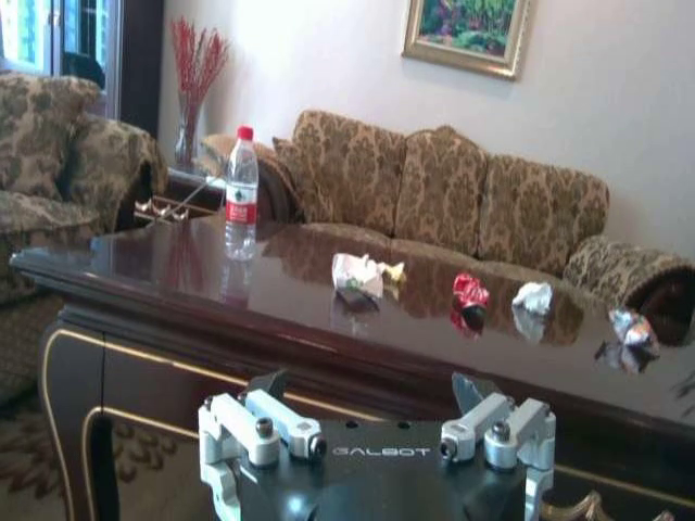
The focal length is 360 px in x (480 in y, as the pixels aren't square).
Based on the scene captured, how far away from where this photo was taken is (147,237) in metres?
0.745

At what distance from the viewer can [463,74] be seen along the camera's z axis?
246.6 cm

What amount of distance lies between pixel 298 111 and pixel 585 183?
1951 mm

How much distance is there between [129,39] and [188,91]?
410 mm

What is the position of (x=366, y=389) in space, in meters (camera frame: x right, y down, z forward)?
(0.021, 0.144, 0.538)

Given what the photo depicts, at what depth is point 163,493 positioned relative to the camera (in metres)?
0.909

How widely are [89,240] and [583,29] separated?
288.5 cm

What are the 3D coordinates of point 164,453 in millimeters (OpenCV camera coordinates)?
(-549, 415, 1018)

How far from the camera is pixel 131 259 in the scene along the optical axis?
62.2 centimetres

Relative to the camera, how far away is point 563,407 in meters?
0.503

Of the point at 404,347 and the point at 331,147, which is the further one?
the point at 331,147

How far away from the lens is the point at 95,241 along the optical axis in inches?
25.94

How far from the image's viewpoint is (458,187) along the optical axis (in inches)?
88.41

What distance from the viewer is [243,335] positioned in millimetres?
534

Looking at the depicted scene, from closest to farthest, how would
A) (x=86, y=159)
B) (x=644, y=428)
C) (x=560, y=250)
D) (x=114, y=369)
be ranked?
(x=644, y=428) → (x=114, y=369) → (x=86, y=159) → (x=560, y=250)

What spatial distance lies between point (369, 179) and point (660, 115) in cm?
199.3

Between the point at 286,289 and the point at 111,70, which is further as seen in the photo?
the point at 111,70

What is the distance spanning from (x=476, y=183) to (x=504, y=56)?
2.459 feet

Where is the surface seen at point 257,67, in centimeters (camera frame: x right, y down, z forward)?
(-69.8, -108.2, 258.4)

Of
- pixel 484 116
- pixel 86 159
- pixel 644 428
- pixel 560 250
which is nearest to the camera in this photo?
pixel 644 428

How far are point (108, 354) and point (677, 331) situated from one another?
1.472 m

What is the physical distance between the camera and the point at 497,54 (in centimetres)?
241.8
